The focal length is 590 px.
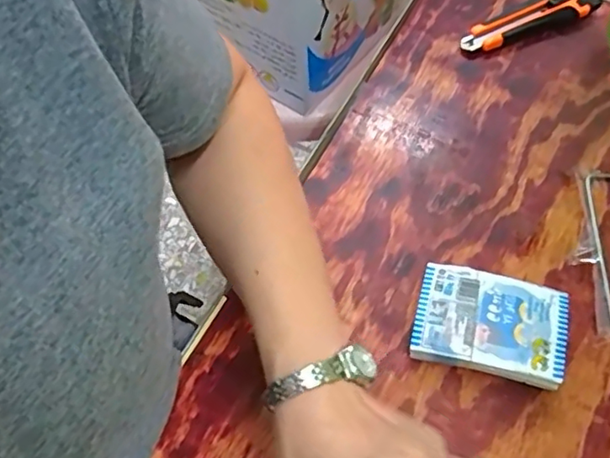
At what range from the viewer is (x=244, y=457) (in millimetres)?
405

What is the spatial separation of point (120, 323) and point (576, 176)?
1.397ft

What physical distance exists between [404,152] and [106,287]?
36.8 cm

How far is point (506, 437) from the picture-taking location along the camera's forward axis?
15.79 inches

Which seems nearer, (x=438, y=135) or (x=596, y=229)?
(x=596, y=229)

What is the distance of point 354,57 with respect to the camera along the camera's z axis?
85.8 centimetres

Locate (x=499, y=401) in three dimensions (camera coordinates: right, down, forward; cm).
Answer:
(13.9, 12.3, 41.2)

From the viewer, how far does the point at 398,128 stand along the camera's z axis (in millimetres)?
548

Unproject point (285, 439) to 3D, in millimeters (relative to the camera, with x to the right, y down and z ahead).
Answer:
(-9, 102, 287)

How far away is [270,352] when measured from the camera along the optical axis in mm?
314

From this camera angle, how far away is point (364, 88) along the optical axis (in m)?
0.571

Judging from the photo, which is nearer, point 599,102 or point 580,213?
point 580,213

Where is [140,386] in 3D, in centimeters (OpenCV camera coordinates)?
(-6.5, 6.2, 23.6)

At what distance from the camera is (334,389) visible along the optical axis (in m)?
0.297

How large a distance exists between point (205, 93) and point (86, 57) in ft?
0.340

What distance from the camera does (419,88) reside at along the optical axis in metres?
0.570

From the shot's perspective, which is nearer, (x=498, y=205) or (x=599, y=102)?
(x=498, y=205)

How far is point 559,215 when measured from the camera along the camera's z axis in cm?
48.7

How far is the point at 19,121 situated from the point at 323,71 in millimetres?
618

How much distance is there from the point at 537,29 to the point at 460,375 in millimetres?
370

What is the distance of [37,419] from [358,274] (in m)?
0.303

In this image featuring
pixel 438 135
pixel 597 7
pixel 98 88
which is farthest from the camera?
pixel 597 7

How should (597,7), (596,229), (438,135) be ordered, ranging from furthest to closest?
(597,7) → (438,135) → (596,229)
